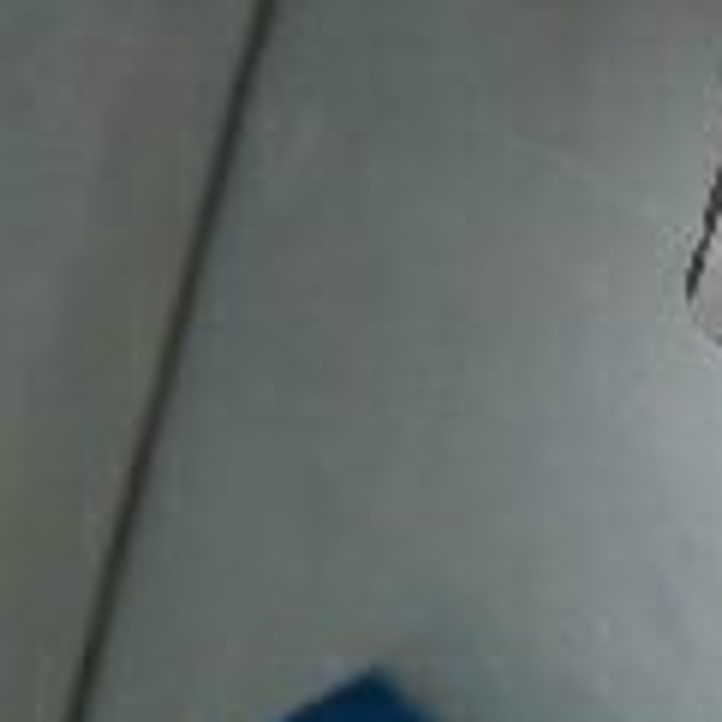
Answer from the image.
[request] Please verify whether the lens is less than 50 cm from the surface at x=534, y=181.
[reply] yes
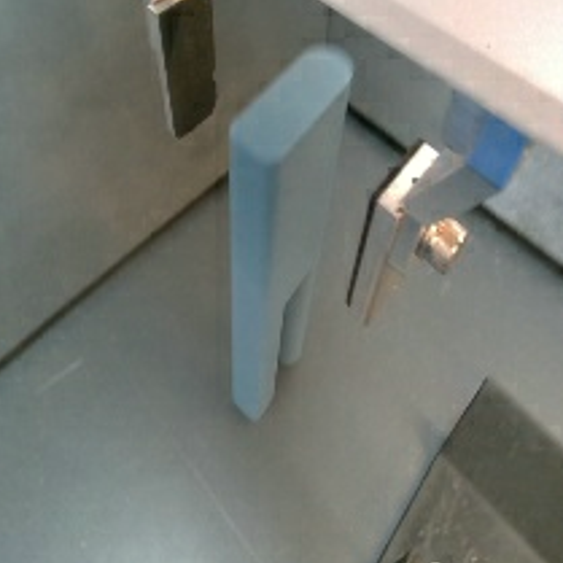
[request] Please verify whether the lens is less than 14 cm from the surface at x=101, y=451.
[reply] no
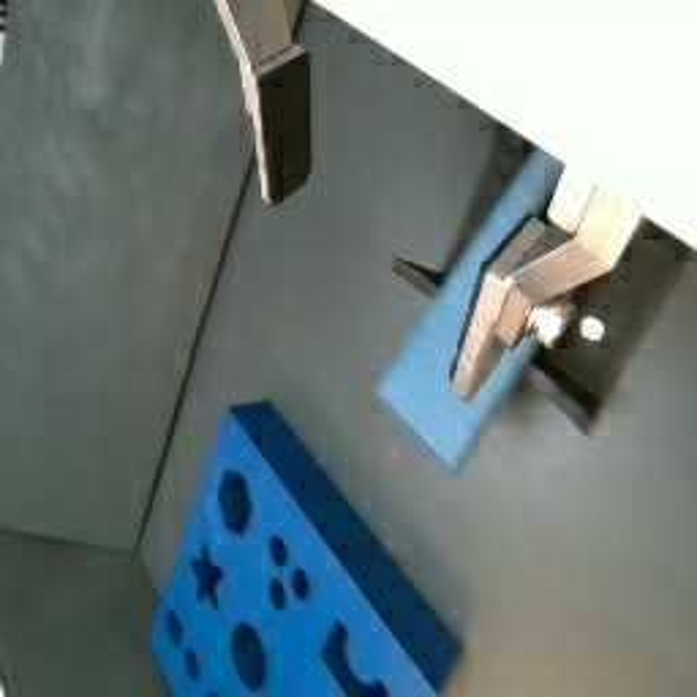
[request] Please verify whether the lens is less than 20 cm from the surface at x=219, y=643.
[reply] no
